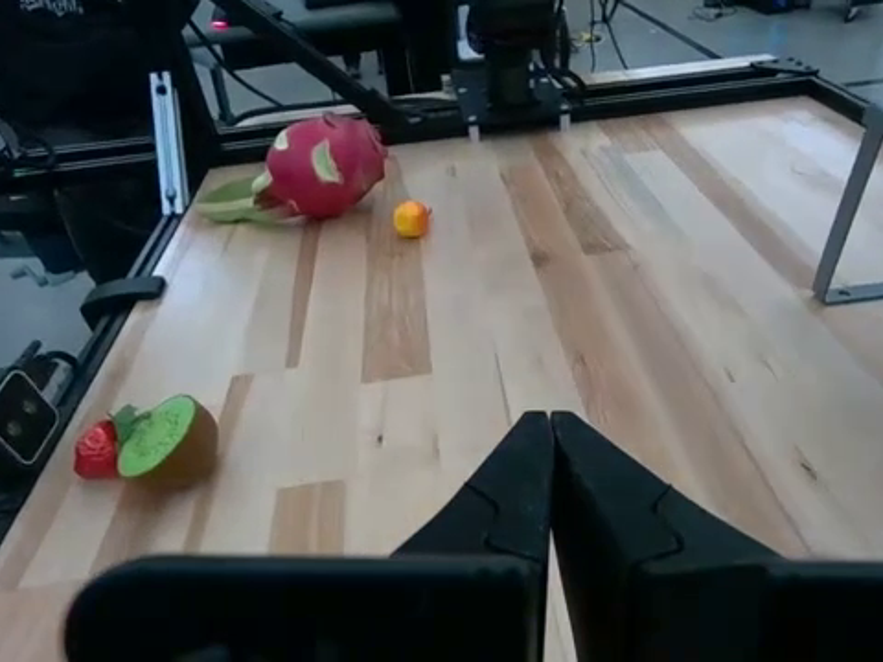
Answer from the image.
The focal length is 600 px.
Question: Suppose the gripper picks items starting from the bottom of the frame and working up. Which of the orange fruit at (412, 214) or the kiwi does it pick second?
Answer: the orange fruit

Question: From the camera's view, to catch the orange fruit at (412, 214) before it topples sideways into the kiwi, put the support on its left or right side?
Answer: left

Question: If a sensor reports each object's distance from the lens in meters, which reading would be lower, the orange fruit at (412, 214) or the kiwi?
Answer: the kiwi

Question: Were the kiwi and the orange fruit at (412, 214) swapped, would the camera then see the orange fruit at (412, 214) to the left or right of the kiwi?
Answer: left

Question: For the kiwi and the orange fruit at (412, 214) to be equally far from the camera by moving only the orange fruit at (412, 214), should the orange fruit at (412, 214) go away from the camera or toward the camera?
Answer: toward the camera

